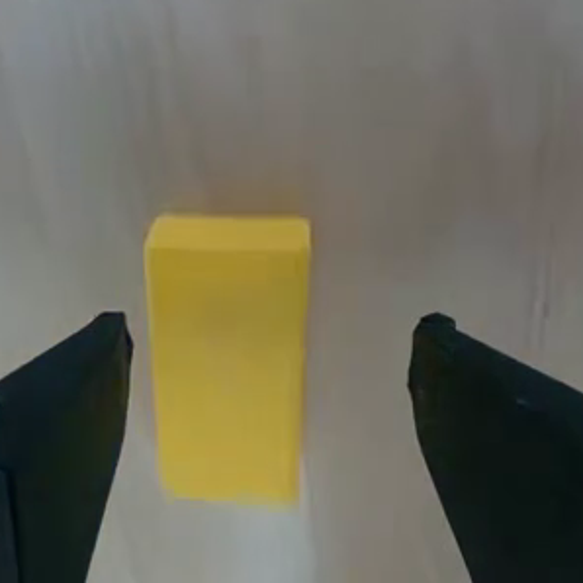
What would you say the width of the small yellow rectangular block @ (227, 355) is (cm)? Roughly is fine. Probably around 3 cm.
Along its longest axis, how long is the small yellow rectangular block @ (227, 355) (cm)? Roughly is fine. Roughly 6 cm at its longest.
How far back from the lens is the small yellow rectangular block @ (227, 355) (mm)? The small yellow rectangular block @ (227, 355) sits about 114 mm away.
